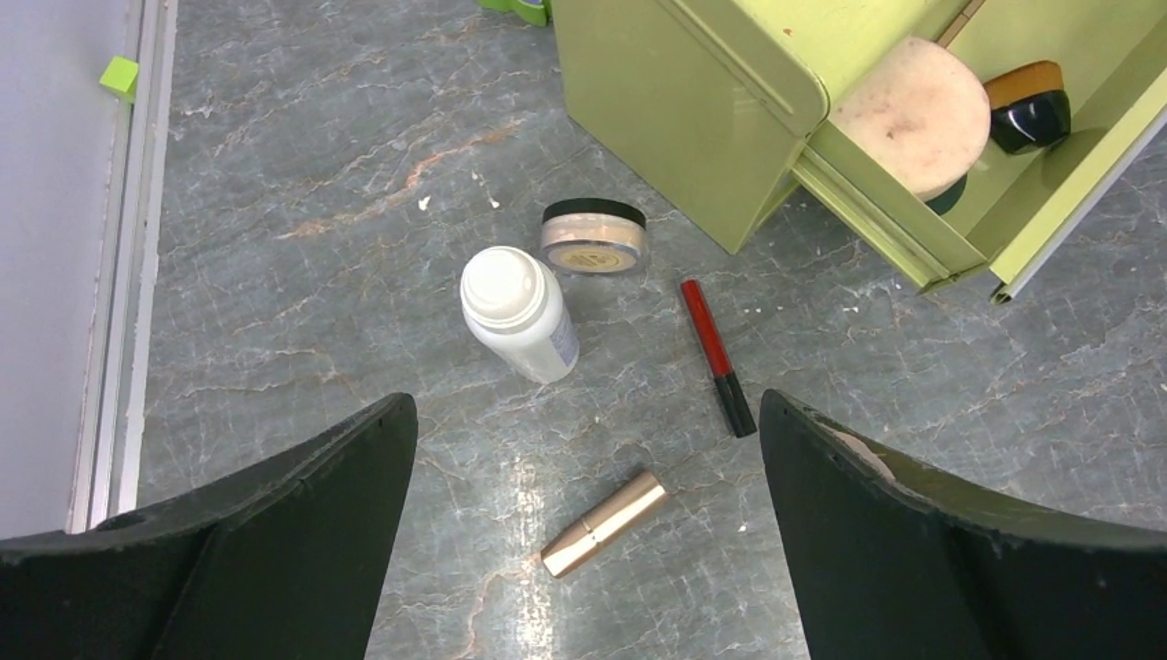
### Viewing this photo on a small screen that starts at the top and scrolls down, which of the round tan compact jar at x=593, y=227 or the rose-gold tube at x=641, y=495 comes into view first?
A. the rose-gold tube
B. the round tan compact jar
B

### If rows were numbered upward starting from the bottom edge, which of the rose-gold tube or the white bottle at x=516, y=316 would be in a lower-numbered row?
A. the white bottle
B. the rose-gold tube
B

